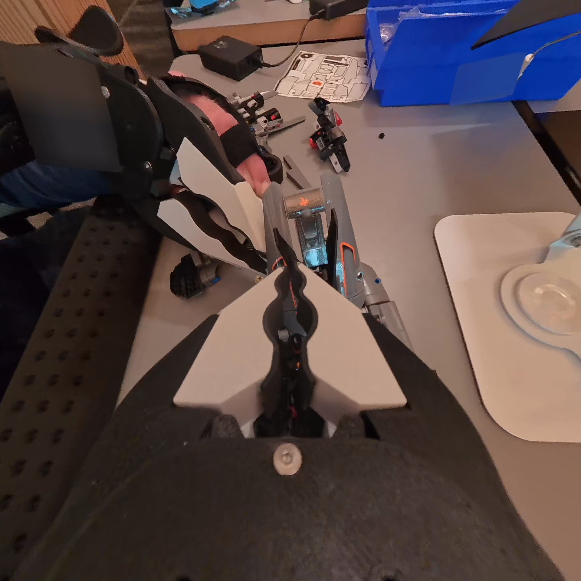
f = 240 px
Operator: Am I right that the sticker sheet seen at (323, 75) is closer to the camera than the thin black panel seen at (284, 248), or not?
Robot: No.
Operator: From where this photo was taken, how far away is the surface at (325, 158)? Roughly is fine.
Robot: 33 cm.
Operator: Compare the depth of the surface at (522, 506) and the grey lego car model seen at (344, 260). Which is farther?
Robot: The surface at (522, 506).
